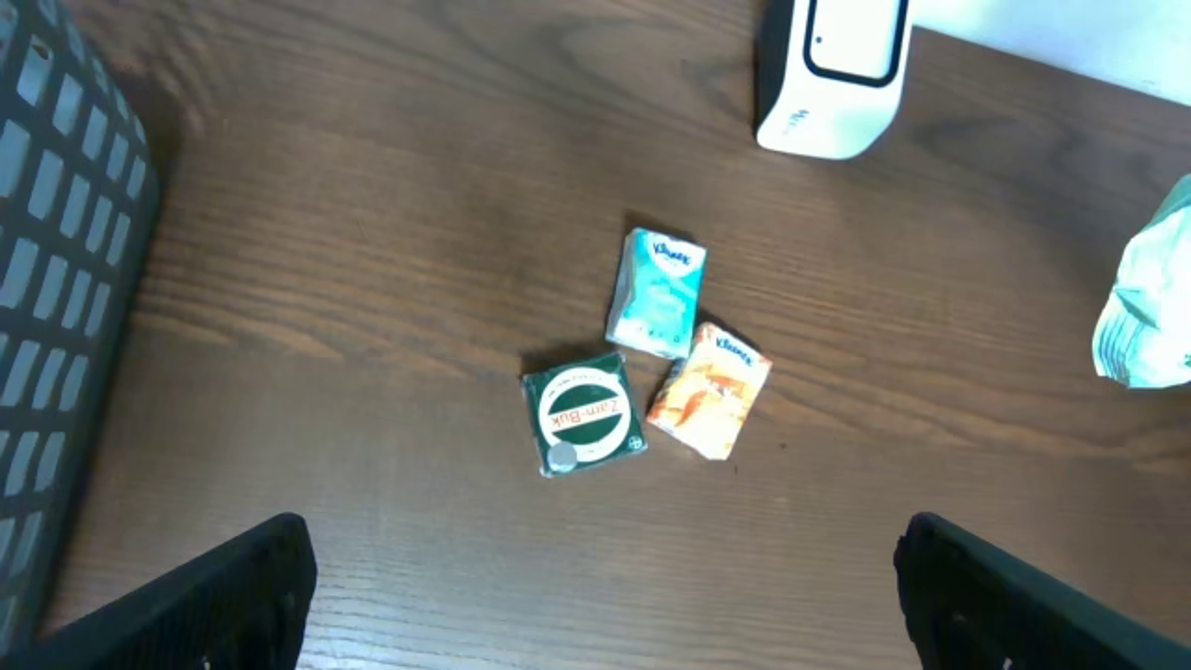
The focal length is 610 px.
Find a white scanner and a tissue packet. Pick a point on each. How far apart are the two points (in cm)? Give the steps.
White scanner: at (832, 43), depth ≈ 40.0 cm
Tissue packet: at (655, 300), depth ≈ 37.5 cm
Difference in the image plane ≈ 21.1 cm
Depth difference = 40.0 - 37.5 = 2.5 cm
Straight-line distance = √(difference in the image plane² + depth difference²) = √(21.1² + 2.5²) = 21.2 cm
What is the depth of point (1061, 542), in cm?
44.8
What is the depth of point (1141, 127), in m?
0.551
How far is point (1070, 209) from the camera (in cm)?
51.3
